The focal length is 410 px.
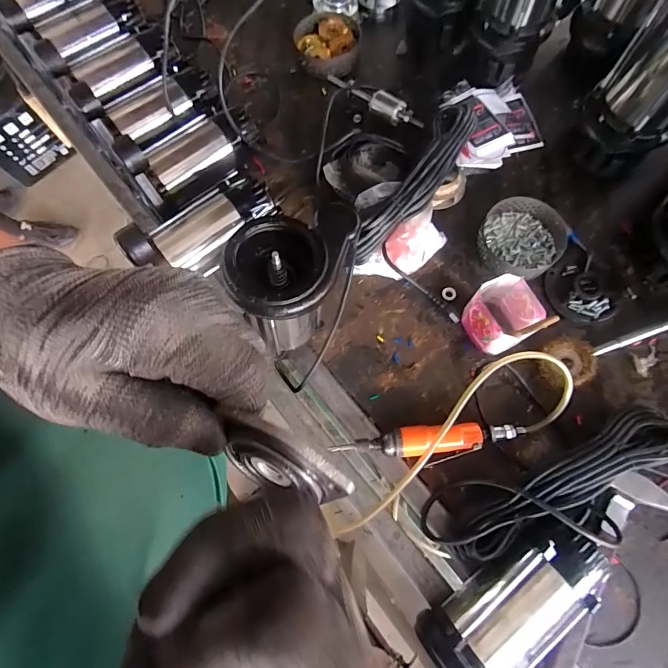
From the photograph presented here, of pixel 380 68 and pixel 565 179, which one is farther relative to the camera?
pixel 380 68

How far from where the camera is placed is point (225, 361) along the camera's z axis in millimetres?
164

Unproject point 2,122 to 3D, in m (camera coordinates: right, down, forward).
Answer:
(-1.147, -0.732, 1.412)

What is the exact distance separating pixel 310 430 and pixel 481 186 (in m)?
0.533

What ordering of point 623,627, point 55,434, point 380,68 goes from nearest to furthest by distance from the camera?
point 55,434
point 623,627
point 380,68

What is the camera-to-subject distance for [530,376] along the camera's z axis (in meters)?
0.641

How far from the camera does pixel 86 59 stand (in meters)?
0.738

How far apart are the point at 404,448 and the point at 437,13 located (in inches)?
31.72

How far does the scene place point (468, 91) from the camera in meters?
0.760

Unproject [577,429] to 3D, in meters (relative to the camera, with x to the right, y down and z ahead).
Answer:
(0.371, 0.145, 0.621)

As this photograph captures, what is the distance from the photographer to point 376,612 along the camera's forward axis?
123.2cm

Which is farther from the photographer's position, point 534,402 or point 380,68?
point 380,68

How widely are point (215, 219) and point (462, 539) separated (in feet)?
1.902

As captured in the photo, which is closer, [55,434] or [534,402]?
[55,434]

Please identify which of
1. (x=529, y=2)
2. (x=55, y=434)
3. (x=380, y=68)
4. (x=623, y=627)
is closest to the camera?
(x=55, y=434)

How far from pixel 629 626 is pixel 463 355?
16.12 inches

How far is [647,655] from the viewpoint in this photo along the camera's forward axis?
523mm

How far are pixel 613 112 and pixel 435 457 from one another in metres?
0.622

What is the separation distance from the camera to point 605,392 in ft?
2.084

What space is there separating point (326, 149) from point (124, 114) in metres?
0.351

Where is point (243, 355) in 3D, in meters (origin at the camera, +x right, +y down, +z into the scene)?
(-0.037, 0.009, 0.169)

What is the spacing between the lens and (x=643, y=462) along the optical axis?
20.94 inches

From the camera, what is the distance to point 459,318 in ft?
2.101
